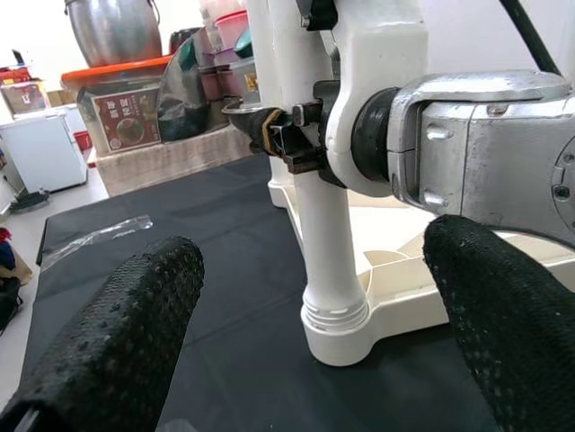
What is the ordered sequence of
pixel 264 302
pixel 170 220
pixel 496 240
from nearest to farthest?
pixel 496 240, pixel 264 302, pixel 170 220

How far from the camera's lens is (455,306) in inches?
3.35

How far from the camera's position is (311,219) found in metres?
0.244

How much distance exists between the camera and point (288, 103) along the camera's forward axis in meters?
0.218

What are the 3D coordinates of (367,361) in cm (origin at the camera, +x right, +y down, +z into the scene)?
(5.8, 11.4, 28.0)

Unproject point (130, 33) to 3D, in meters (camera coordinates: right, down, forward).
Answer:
(-0.499, -0.551, 1.125)

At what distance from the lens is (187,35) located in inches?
50.28

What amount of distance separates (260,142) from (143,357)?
18.0 centimetres

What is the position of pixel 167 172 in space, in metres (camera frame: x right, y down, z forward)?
(-0.424, -0.137, 1.244)

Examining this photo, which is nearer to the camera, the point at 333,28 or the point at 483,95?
the point at 483,95

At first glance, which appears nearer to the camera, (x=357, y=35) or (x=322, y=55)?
(x=357, y=35)

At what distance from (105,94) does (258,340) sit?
42.69 inches

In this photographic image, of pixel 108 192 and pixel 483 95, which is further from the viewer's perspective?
pixel 108 192

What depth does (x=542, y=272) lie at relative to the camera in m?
0.070

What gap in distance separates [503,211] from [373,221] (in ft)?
1.178

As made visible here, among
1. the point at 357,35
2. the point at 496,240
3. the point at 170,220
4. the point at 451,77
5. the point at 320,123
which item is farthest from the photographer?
the point at 170,220

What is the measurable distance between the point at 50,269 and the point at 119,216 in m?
0.165

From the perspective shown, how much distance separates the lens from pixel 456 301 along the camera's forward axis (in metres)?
0.084

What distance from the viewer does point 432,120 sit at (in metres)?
0.135

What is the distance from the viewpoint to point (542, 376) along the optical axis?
2.39 inches

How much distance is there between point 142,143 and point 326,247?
1.144 m

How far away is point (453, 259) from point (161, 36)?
1.401 metres

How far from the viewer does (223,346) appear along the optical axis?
1.041ft
